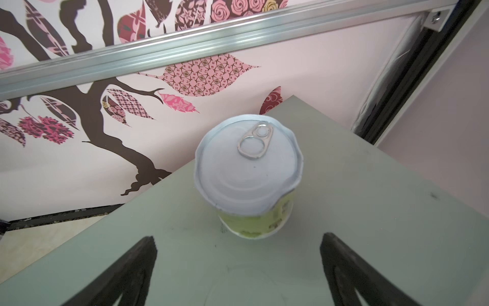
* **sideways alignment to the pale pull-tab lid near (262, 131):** right: 2.0 cm
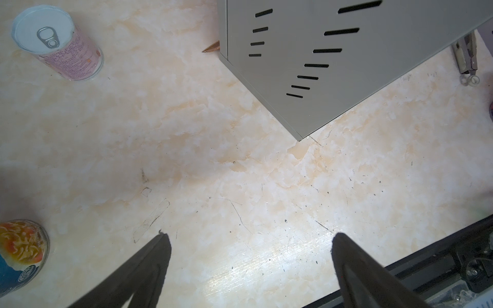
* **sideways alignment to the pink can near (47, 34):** left: 27.7 cm
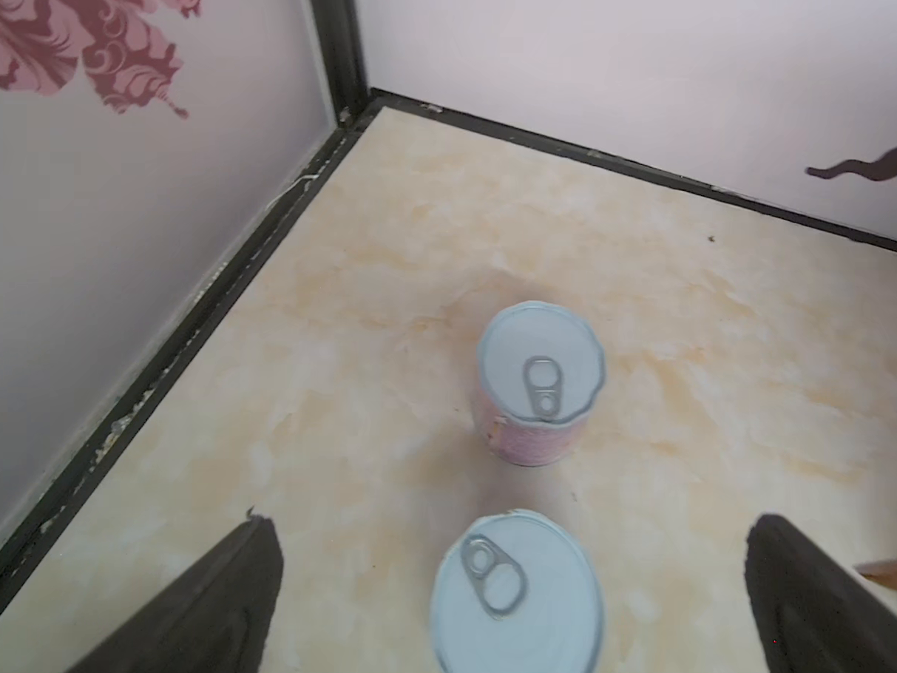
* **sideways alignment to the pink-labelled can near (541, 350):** right: 2.2 cm
